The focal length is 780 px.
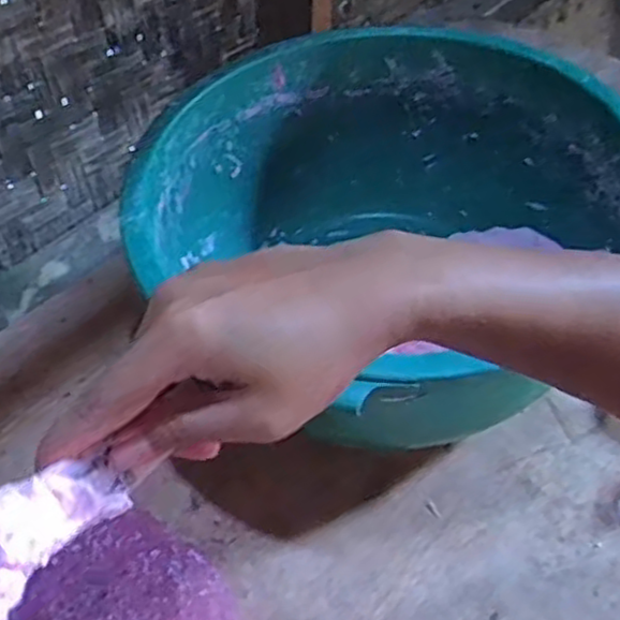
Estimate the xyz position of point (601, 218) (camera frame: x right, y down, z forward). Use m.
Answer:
(0.266, -0.084, 0.710)

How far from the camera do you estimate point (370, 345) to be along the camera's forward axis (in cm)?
29.6

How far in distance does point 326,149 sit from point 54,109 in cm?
34.1

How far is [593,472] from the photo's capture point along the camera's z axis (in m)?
0.667

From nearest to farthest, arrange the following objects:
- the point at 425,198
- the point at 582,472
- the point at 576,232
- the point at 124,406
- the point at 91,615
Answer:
the point at 124,406 < the point at 91,615 < the point at 582,472 < the point at 576,232 < the point at 425,198

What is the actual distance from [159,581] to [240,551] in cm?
6.8

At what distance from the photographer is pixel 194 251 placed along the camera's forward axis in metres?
0.770

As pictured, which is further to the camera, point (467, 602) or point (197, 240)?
point (197, 240)

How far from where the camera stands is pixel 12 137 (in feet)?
2.975

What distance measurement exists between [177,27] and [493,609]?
780 millimetres

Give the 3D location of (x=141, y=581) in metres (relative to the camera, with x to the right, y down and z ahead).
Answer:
(-0.129, 0.208, 0.603)

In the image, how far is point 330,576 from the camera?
61.6cm

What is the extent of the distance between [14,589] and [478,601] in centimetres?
42.6

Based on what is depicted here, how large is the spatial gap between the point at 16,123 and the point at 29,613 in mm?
555

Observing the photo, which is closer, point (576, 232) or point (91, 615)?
point (91, 615)

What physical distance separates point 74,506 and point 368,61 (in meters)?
0.636

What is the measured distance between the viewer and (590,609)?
59.1 cm

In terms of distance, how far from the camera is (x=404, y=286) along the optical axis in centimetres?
30.7

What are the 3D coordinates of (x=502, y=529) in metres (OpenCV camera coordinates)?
(0.156, 0.178, 0.640)

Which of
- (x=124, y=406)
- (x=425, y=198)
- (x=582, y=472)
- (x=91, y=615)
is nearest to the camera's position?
(x=124, y=406)

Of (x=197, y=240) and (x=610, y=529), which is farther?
(x=197, y=240)

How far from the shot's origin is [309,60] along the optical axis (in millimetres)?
792

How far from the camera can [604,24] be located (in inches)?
69.21
